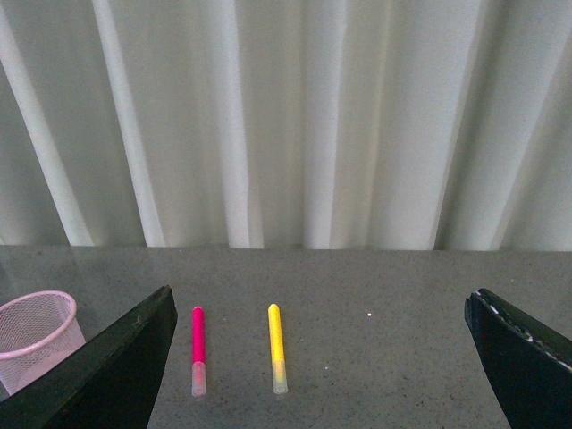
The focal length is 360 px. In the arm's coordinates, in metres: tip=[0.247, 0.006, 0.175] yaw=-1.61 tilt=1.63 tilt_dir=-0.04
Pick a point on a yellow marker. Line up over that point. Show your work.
Yellow marker: at (277, 348)
Where the gripper would land: below the picture
Error right in the picture ≈ -0.026 m
Error up in the picture ≈ 0.241 m
Picture right, in the arm's axes = (cos(yaw), sin(yaw)) = (cos(-1.61), sin(-1.61)) = (-0.039, -0.999)
Picture up, in the arm's axes = (-sin(yaw), cos(yaw)) = (0.999, -0.039)
Move = error right * picture right + error up * picture up = -0.026 * (-0.039, -0.999) + 0.241 * (0.999, -0.039) = (0.242, 0.017) m
New position = tip + move = (0.247, 0.006) + (0.242, 0.017) = (0.489, 0.023) m
Length of the move = sqrt(0.242^2 + 0.017^2) = 0.243 m
Lined up before the move (within 0.02 m)? 0.243 >= 0.02, so no
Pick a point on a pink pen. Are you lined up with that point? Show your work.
Pink pen: at (199, 352)
Where the gripper would land: below the picture
Error right in the picture ≈ -0.122 m
Error up in the picture ≈ 0.234 m
Picture right, in the arm's axes = (cos(yaw), sin(yaw)) = (cos(-1.61), sin(-1.61)) = (-0.039, -0.999)
Picture up, in the arm's axes = (-sin(yaw), cos(yaw)) = (0.999, -0.039)
Move = error right * picture right + error up * picture up = -0.122 * (-0.039, -0.999) + 0.234 * (0.999, -0.039) = (0.239, 0.113) m
New position = tip + move = (0.247, 0.006) + (0.239, 0.113) = (0.486, 0.119) m
Length of the move = sqrt(0.239^2 + 0.113^2) = 0.264 m
Lined up (within 0.02 m)? 0.264 >= 0.02, so no
